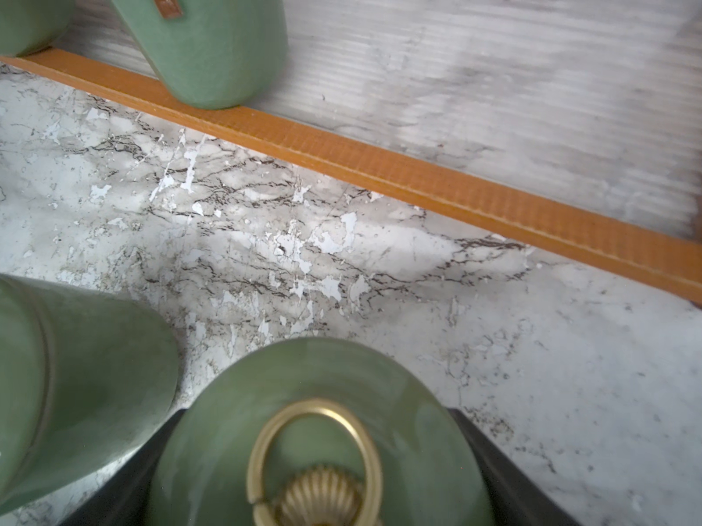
In image pixel coordinates, with x growing rightward, does the straddled green canister at pixel 212,44 have a smaller x value than the sage green tea canister at pixel 34,371? no
Printed on a clear overhead transparency and flipped over, which side of the sage green tea canister at pixel 34,371 would the straddled green canister at pixel 212,44 show up on, left or right? left
